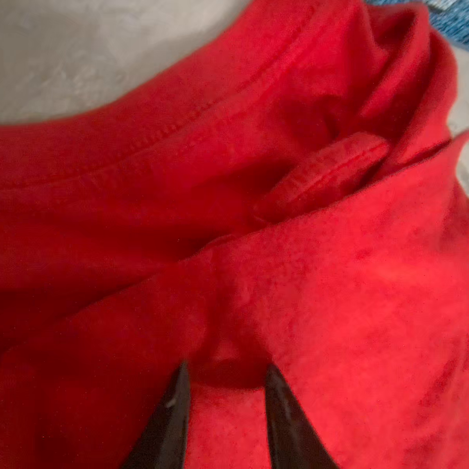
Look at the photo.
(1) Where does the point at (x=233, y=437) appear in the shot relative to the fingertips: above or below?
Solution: below
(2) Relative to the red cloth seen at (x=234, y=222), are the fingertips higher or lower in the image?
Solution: lower
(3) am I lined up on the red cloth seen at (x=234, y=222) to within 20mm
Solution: nope
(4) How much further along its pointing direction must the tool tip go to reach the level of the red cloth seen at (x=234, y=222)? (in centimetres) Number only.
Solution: 2.7
